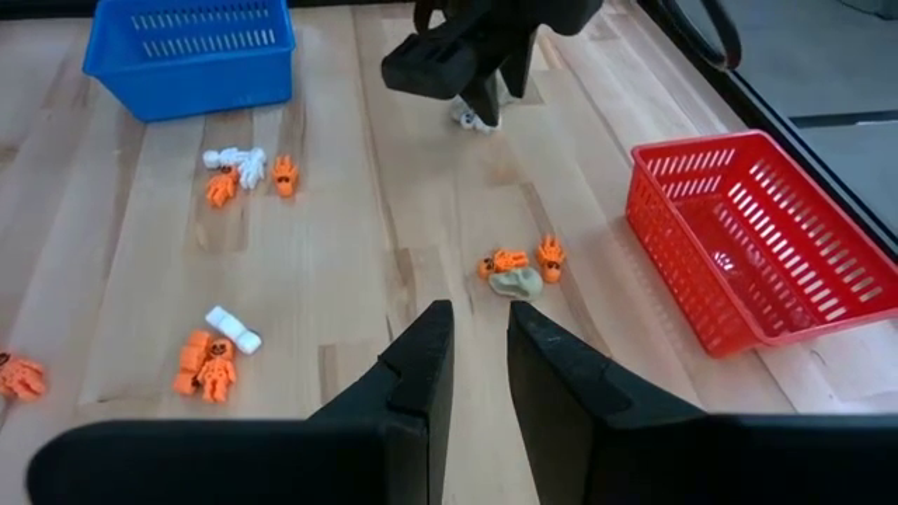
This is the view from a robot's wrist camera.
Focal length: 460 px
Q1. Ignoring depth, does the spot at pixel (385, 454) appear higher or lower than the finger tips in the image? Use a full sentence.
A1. The spot at pixel (385, 454) is lower in the image.

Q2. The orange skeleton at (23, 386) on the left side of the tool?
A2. Yep.

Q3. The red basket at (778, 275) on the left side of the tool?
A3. Nope.

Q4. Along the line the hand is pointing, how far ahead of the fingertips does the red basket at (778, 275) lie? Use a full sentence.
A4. The forward offset of the red basket at (778, 275) from the gripper's fingertips along the approach axis is 19.9 cm.

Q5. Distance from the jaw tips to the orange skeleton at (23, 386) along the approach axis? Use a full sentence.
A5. In the gripper's forward direction, the gap from the tips to the orange skeleton at (23, 386) measures 10.8 cm.

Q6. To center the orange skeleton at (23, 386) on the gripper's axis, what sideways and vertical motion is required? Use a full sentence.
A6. To line the gripper up with the orange skeleton at (23, 386) in its own frame, it should move 24.0 cm to the left and 9.9 cm down.

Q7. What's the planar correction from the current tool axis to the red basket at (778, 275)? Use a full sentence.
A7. The sideways and vertical offset from the gripper's axis to the red basket at (778, 275) is 22.3 cm to the right and 7.3 cm down.

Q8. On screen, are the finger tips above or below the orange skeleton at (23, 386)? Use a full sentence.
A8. In the image, the finger tips are above the orange skeleton at (23, 386).

